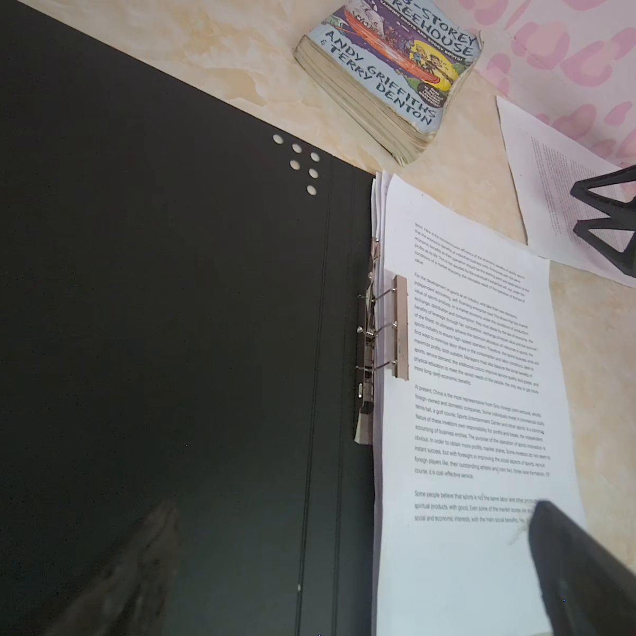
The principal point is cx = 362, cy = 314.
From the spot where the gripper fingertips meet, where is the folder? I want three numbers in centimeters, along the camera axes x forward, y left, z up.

(7.3, 13.0, 4.4)

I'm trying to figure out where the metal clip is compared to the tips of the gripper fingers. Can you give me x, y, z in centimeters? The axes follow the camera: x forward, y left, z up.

(14.1, -2.9, 4.5)

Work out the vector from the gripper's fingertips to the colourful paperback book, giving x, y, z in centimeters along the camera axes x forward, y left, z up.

(22.6, -3.7, 25.4)

